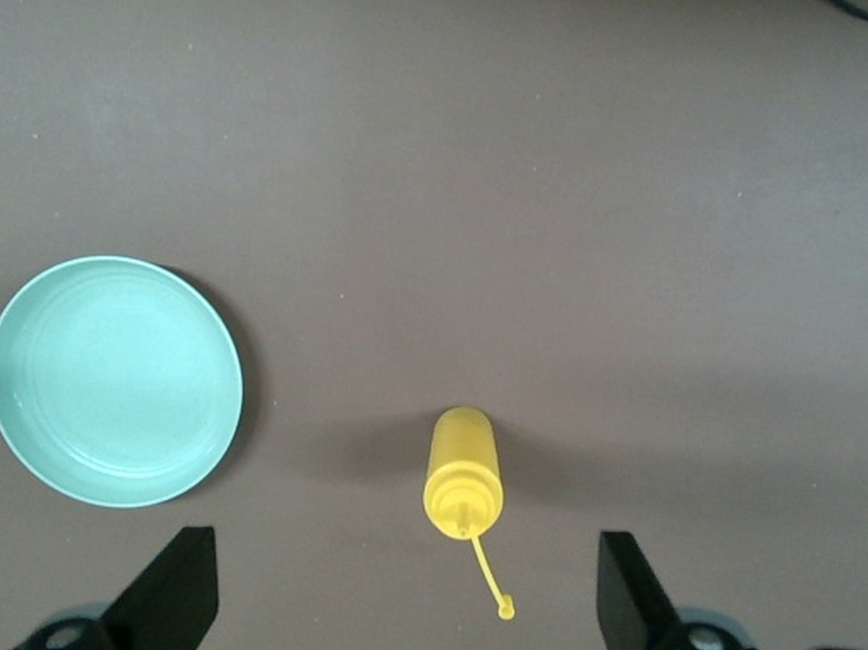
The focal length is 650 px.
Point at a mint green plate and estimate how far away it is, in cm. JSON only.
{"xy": [112, 362], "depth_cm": 51.6}
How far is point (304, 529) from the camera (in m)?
0.537
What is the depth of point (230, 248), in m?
0.510
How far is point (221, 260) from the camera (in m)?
0.511
